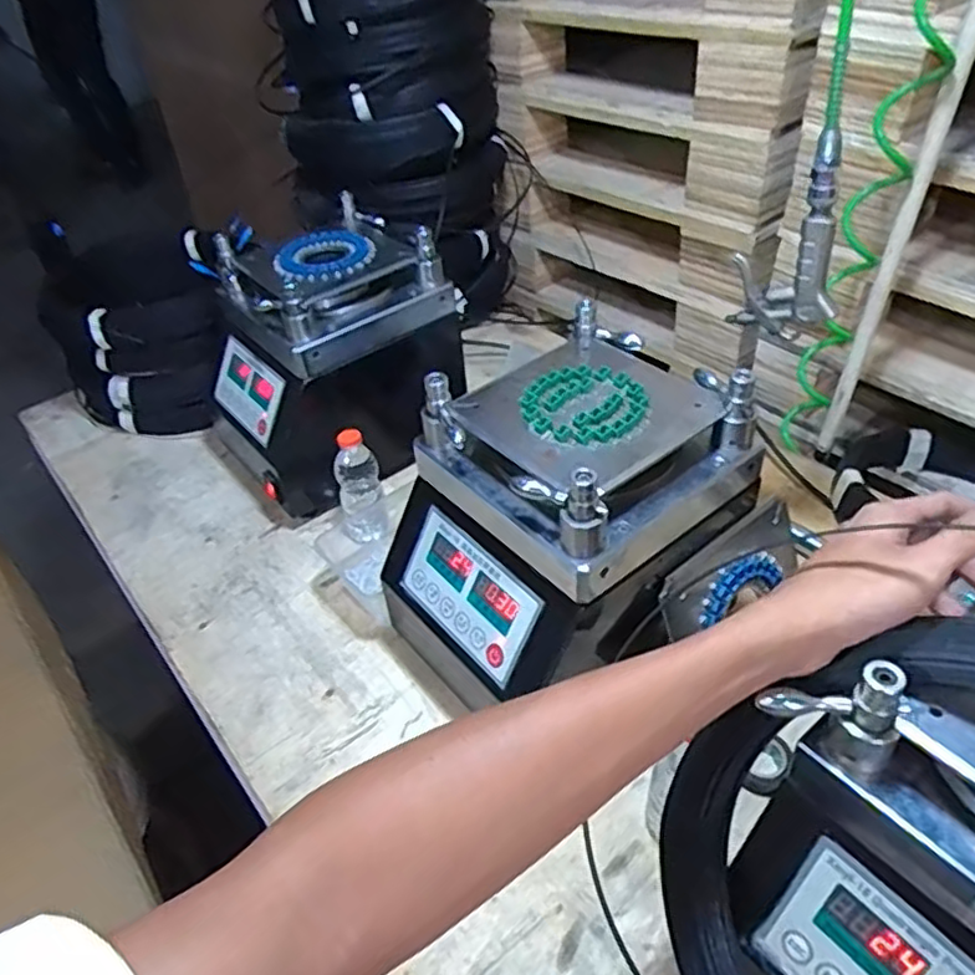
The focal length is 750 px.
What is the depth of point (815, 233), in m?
0.63
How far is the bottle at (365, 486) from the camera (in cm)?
86.1
